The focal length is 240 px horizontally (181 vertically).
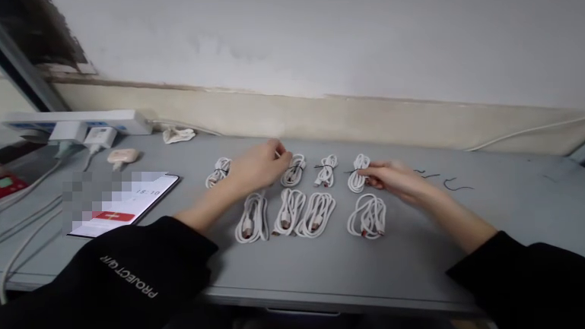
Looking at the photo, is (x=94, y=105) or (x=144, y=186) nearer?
(x=144, y=186)

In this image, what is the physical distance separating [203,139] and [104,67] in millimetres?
243

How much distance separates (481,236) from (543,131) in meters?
0.455

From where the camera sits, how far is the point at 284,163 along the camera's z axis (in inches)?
13.00

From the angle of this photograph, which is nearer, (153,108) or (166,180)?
(166,180)

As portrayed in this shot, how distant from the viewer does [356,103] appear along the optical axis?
0.483 m

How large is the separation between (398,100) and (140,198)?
50.1 cm

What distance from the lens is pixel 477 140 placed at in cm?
53.3

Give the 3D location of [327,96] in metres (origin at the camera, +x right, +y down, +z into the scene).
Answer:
(0.070, -0.178, 0.478)

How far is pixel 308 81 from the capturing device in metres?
0.459

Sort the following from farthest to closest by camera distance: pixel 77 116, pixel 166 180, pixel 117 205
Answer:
pixel 77 116 → pixel 166 180 → pixel 117 205

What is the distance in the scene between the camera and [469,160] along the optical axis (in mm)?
512

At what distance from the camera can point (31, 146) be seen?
509mm

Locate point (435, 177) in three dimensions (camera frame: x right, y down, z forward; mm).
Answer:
(256, 30, 423)

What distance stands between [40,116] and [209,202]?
488 mm

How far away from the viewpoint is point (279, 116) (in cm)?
51.5

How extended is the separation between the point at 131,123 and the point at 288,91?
0.323 meters

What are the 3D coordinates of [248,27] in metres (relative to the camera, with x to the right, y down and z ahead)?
(-0.073, -0.304, 0.410)

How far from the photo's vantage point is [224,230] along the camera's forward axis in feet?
0.976

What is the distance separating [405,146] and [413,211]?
0.269 metres

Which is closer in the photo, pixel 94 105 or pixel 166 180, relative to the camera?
pixel 166 180

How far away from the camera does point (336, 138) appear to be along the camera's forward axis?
0.557 meters

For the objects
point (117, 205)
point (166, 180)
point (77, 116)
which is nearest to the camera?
point (117, 205)
